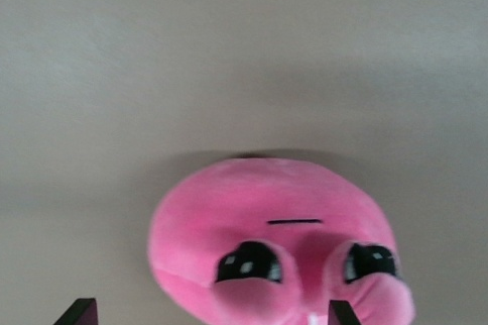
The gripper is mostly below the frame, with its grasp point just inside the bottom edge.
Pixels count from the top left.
The pink toy at (257,240) is positioned to the gripper's right.
Depth-wise, along the approach, the pink toy at (257,240) lies in front of the fingers by sixty-one millimetres.
Viewed through the wrist-mounted camera, the pink toy at (257,240) is displaced vertically from the gripper's boresight by nineteen millimetres up.
